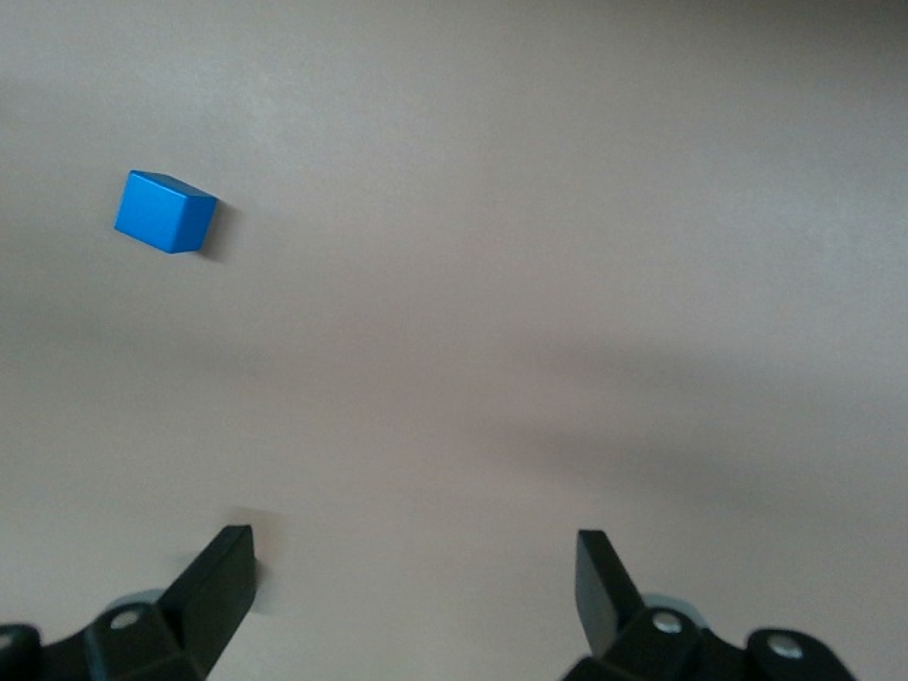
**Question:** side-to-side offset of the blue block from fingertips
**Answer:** Something like 21.6 cm left.

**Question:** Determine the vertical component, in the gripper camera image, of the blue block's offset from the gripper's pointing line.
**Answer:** Target offset 13.0 cm up.

